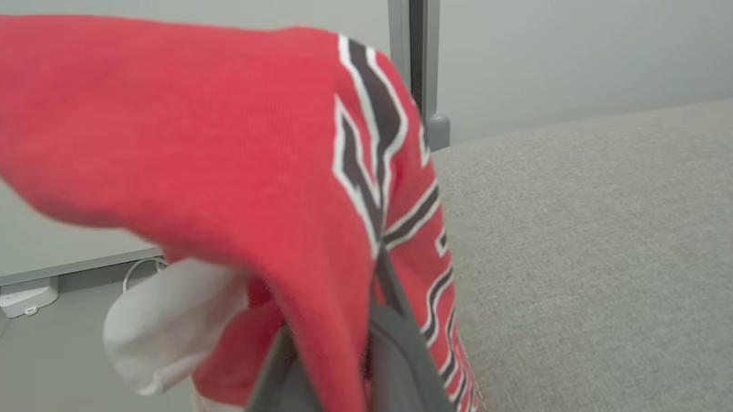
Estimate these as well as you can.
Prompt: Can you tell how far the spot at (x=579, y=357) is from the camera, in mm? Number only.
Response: 242

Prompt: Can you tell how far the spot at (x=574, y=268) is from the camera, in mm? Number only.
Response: 289

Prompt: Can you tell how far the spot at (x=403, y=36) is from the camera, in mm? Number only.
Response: 663

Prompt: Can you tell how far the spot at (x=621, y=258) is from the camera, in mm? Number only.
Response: 287

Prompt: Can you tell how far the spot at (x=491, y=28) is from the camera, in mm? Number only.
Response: 681

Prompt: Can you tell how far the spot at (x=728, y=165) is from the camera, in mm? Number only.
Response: 350

